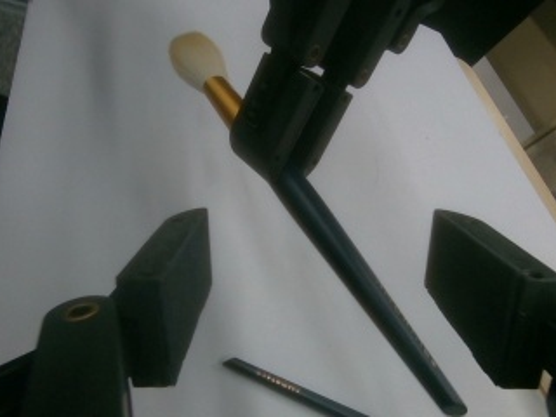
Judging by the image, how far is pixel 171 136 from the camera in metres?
0.226

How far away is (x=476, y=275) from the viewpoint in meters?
0.082

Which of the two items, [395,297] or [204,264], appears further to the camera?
[395,297]

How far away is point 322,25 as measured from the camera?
110 millimetres

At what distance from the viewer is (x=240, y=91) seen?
276 millimetres

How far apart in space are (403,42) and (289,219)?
123mm

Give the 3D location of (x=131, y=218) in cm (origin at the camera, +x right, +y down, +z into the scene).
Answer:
(-7.3, 0.5, 18.8)

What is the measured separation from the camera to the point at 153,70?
9.73 inches

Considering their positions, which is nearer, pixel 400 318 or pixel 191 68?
pixel 400 318

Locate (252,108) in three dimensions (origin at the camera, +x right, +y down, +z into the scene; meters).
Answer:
(-0.009, -0.035, 0.132)

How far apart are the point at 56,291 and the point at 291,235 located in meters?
0.124

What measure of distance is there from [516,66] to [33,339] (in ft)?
6.434

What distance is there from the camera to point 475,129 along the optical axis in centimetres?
43.8

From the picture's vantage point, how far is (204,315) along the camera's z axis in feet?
0.588

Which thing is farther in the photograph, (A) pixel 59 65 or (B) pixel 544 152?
(B) pixel 544 152

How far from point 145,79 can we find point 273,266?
0.144 m

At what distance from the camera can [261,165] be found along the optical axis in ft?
0.442
